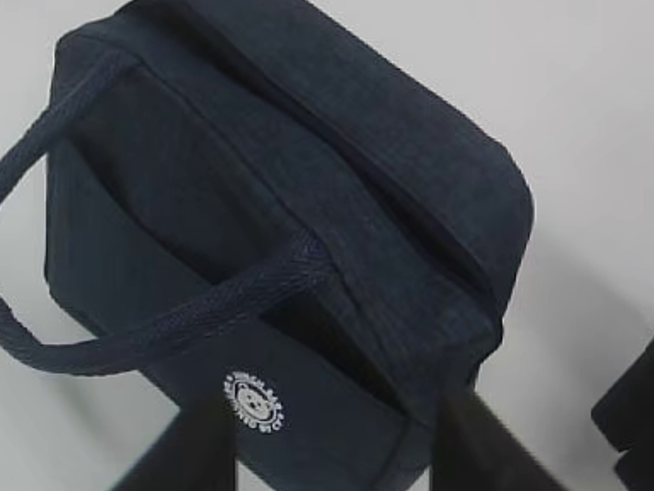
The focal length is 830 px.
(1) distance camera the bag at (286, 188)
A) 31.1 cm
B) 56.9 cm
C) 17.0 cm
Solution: A)
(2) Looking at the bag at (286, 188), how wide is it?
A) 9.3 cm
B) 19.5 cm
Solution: B)
